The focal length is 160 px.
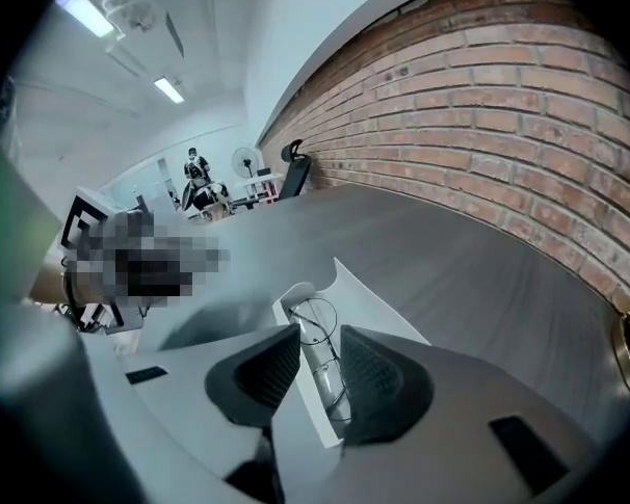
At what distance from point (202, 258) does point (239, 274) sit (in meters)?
0.116

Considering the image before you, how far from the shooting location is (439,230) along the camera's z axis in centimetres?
30.0

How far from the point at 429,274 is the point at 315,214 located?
35.6 centimetres

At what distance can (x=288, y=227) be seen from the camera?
0.429m

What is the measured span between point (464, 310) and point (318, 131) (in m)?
1.187

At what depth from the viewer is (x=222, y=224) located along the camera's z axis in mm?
558

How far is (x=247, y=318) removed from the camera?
196 mm

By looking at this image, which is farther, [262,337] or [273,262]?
[273,262]

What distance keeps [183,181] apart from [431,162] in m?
4.780

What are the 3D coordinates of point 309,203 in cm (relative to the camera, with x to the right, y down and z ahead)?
(-2.3, -18.8, 58.8)

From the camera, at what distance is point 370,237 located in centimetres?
31.9

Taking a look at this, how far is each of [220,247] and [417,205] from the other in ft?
1.970

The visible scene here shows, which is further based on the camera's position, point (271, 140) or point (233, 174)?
point (233, 174)

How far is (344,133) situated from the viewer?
70.1 cm

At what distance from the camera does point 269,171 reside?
2.237 m

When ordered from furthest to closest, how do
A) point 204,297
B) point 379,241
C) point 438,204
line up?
point 438,204 → point 379,241 → point 204,297

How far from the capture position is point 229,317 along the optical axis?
7.90 inches

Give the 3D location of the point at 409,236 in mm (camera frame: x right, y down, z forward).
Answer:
(198, -33, 299)

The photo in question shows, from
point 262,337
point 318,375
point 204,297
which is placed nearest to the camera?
point 262,337

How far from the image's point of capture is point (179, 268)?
0.483 ft

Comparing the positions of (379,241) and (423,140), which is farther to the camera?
(423,140)

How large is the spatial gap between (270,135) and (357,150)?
2.199m

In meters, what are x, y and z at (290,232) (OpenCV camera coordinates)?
(-0.063, -0.051, 0.399)
